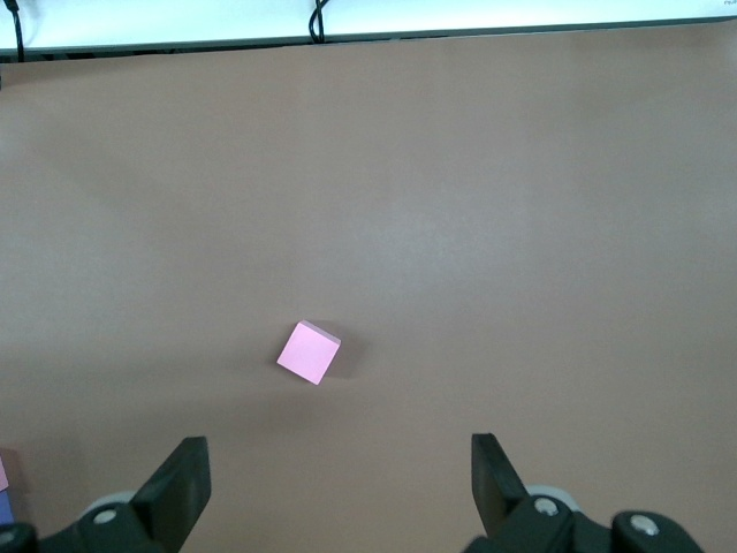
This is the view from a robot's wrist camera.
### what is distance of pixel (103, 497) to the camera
63 cm

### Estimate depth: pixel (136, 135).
64 cm

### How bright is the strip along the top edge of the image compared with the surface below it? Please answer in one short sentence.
The strip along the top edge is much brighter than the surface below it.

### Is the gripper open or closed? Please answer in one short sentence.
The gripper is open.

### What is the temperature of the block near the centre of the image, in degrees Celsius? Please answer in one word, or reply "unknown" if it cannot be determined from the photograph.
Unknown

